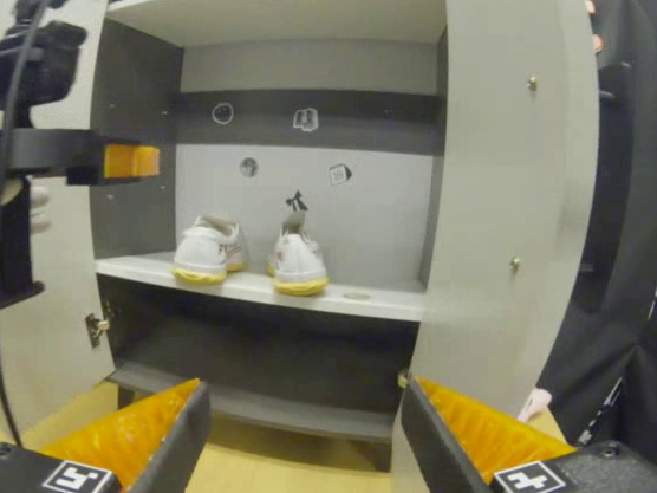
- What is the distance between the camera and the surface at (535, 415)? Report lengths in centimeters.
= 66.5
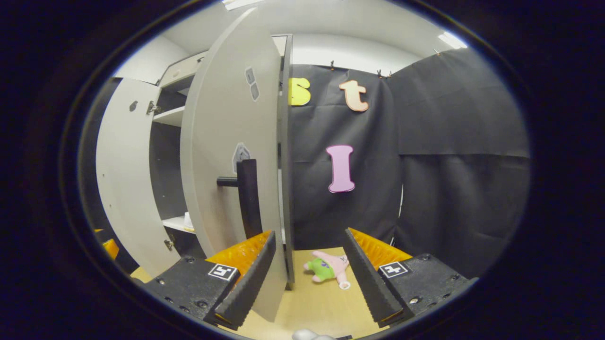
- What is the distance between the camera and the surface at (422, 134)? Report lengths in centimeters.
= 65.1
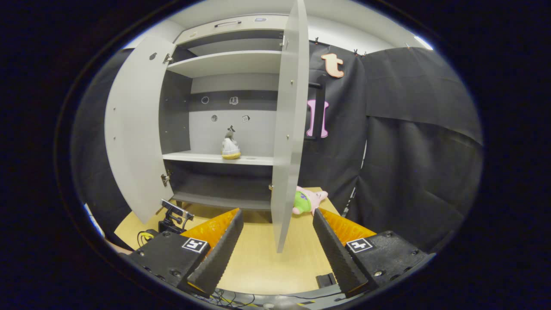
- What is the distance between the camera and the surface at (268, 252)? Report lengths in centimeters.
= 39.5
